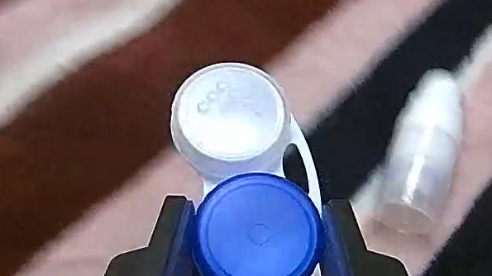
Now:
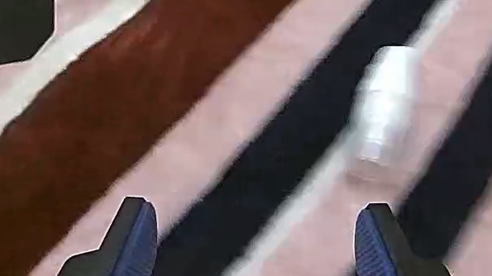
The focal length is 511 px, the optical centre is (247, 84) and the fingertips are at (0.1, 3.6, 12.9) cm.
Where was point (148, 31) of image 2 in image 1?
[156, 43]
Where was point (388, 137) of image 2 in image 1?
[427, 180]
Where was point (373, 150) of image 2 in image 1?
[410, 194]
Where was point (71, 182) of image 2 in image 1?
[50, 199]
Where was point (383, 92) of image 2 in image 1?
[424, 130]
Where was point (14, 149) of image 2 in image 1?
out of view
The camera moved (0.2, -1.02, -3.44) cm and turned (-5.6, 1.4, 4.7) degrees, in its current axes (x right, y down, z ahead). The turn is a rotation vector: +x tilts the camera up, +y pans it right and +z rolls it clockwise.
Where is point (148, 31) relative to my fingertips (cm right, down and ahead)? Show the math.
Same point in image 1: (156, 43)
Lens distortion: small
Corrected for the turn = (156, 43) rotated by (5.6, -1.4, -4.7) degrees = (137, 0)
Parallax in y = 0 − 31 = -31 px
Pixels from centre = 0 − 84 = -84 px
Depth = (focal length × move down − pixels from centre × move ahead) / parallax = (511 × (-1.02) − (-84) × (-3.44)) / (-31) = (-521.22 − 288.96) / (-31) = -810.18 / (-31) = 26.1 cm
Right of the camera = (x − centre x) × depth / focal length = (148 − 247) × 26.1 / 511 = -5.1 cm
Down from the camera = (y − centre y) × depth / focal length = (31 − 84) × 26.1 / 511 = -2.7 cm
From the fingertips = (right, down, depth) − fingertips = (-5.1, -2.7, 26.1) − (0.1, 3.6, 12.9) = (-5.2, -6.3, 13.2) cm
Between the fingers? no
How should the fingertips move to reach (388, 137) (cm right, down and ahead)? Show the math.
Same point in image 1: (427, 180)
Lens distortion: too large to triangulate
Estimated depth ≈ 21.4 cm
Right of the camera ≈ 6.1 cm
Down from the camera ≈ 2.3 cm
From the fingertips = (right, down, depth) − fingertips = (6.1, 2.3, 21.4) − (0.1, 3.6, 12.9) = (6.0, -1.3, 8.5) cm
Between the fingers? no
